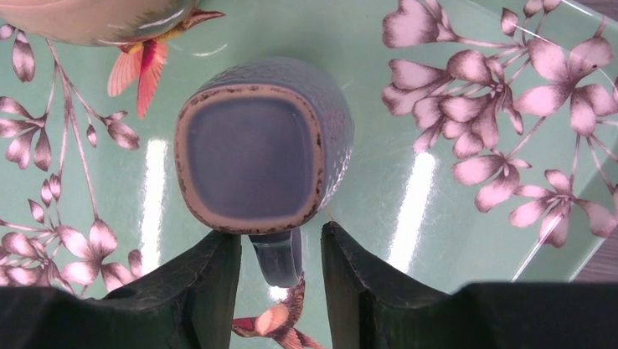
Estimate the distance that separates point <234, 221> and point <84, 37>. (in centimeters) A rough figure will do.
Approx. 9 cm.
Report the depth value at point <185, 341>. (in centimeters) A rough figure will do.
Approx. 7 cm.
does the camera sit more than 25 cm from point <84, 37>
No.
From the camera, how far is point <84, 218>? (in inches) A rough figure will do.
Approx. 8 in.
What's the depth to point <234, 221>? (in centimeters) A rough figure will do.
Approx. 10 cm.
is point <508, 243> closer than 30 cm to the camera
Yes.
